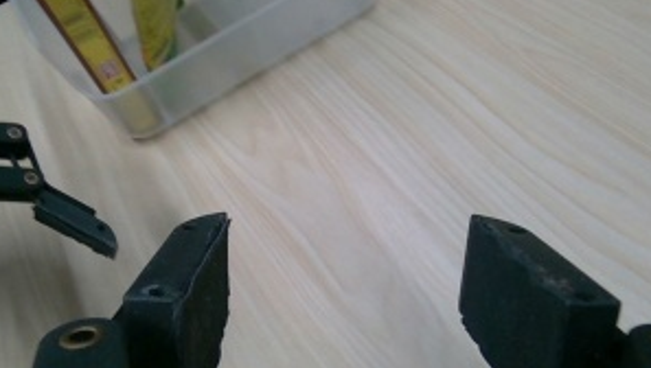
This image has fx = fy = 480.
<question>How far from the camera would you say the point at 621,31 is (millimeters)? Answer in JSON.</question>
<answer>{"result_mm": 318}</answer>
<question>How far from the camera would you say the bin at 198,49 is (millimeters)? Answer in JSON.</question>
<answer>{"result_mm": 290}</answer>
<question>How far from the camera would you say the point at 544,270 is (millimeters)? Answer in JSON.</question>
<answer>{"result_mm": 78}</answer>
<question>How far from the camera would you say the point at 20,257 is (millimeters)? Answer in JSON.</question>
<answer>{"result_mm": 285}</answer>
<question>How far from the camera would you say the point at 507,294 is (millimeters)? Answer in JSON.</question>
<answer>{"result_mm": 85}</answer>
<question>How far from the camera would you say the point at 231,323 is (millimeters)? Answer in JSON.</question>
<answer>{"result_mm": 239}</answer>
